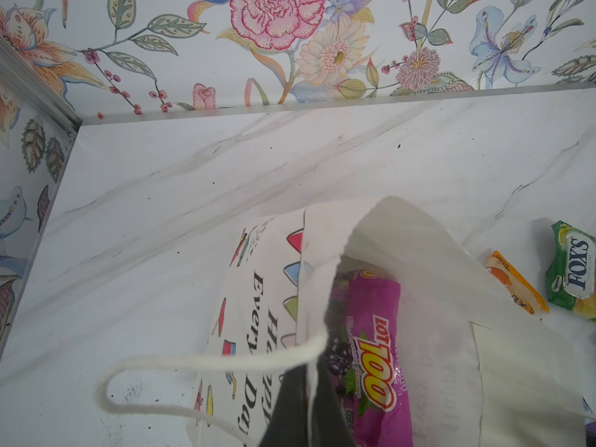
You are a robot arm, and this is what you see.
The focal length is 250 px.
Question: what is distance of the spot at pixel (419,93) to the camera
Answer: It's about 55.9 cm away.

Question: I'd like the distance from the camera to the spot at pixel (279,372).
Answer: It's about 10.5 cm away.

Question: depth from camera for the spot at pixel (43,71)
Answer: Around 45.2 cm.

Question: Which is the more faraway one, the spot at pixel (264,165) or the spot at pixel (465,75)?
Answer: The spot at pixel (465,75), by depth.

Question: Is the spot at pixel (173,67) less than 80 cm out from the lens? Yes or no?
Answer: yes

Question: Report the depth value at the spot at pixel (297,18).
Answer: Somewhere near 42.0 cm.

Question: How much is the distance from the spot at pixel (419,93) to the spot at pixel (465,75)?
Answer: Approximately 10.2 cm.

